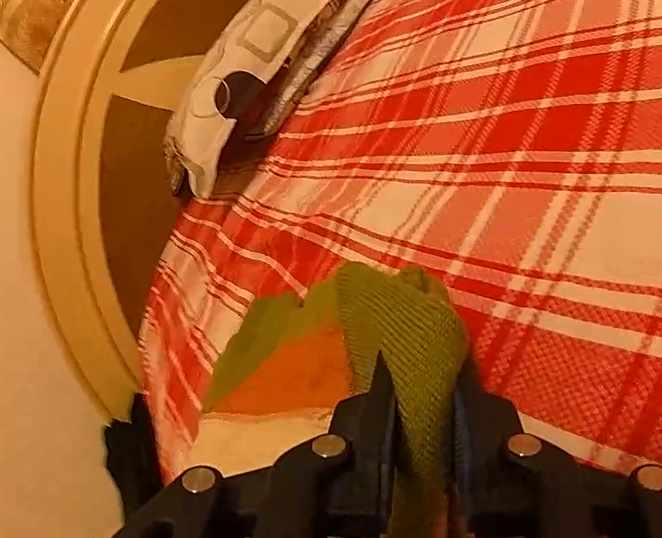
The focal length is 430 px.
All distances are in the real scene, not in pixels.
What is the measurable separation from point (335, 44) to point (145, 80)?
0.442 meters

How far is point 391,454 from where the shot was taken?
3.17 inches

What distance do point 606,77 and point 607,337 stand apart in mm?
139

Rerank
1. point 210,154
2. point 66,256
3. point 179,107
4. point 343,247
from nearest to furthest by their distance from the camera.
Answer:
1. point 343,247
2. point 210,154
3. point 179,107
4. point 66,256

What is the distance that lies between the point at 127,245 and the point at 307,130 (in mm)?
546

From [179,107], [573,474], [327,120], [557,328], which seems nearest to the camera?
[573,474]

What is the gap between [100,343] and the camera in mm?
850

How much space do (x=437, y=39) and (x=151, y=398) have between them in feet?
2.024

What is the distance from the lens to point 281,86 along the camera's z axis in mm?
597

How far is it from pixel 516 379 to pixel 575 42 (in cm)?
19.7

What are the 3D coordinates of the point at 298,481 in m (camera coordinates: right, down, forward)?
(-0.007, 0.038, 0.070)

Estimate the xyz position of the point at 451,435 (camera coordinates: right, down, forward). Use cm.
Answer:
(2.6, 3.8, 8.9)

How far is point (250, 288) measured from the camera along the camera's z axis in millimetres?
385

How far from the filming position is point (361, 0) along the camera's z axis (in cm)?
60.8

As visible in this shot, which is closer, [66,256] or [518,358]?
[518,358]

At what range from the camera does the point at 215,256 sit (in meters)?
0.540

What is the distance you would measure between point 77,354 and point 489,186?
37.12 inches

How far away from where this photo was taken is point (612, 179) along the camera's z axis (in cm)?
14.6

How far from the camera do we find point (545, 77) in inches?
8.11

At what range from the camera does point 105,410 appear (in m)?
0.873

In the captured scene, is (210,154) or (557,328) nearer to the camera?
(557,328)

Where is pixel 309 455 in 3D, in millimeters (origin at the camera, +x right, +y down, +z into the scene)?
(-5, 36, 77)

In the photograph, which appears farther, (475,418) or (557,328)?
(557,328)
